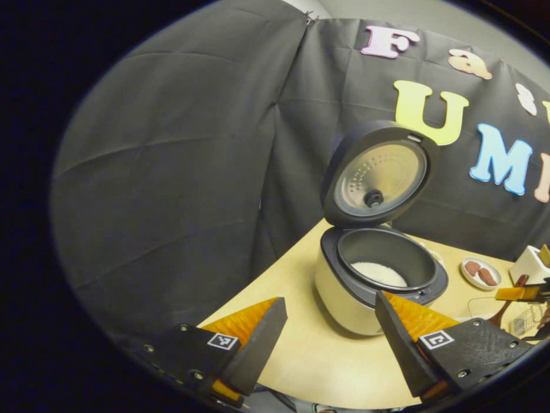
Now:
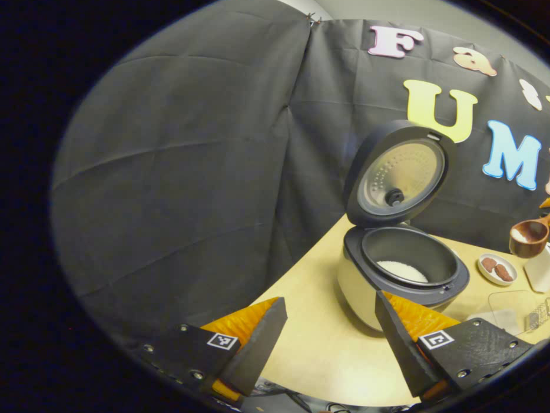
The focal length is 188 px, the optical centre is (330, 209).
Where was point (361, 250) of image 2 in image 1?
[337, 252]
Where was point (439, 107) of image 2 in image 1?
[428, 109]
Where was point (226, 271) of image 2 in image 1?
[209, 268]
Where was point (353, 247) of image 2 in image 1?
[329, 248]
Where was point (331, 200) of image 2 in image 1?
[315, 199]
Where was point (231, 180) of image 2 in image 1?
[215, 177]
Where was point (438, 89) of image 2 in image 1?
[429, 91]
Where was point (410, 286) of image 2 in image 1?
[383, 289]
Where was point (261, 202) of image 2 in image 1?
[245, 200]
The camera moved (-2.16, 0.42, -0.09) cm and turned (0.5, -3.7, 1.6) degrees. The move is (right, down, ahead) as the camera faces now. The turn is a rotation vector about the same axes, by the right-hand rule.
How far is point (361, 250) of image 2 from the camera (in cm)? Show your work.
In image 1: (337, 252)
Lens distortion: too large to triangulate
Depth: about 34.1 cm
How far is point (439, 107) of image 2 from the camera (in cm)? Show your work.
In image 1: (428, 109)
Lens distortion: too large to triangulate
Depth: about 60.3 cm
